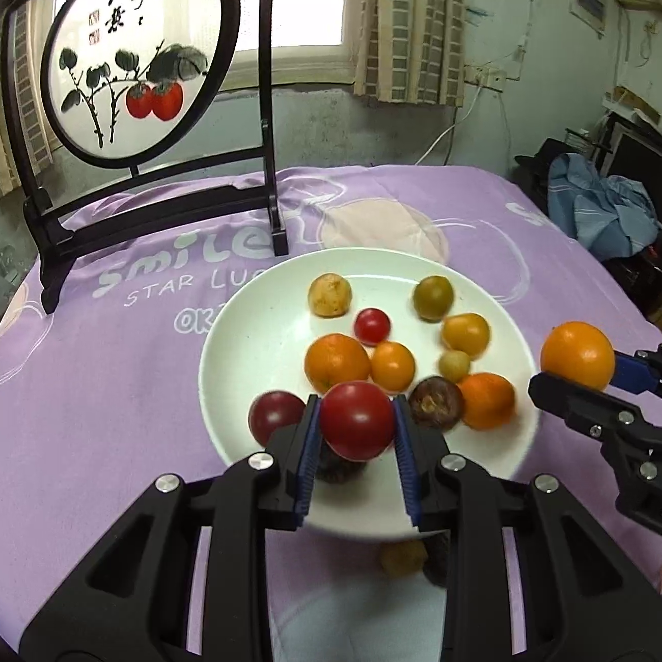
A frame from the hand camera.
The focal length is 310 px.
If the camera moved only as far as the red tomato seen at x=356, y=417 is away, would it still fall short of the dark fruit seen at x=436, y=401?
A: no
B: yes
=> B: yes
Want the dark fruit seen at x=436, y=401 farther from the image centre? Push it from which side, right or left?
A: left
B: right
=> A: left
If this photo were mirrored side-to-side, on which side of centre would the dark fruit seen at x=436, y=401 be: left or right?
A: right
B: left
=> B: left
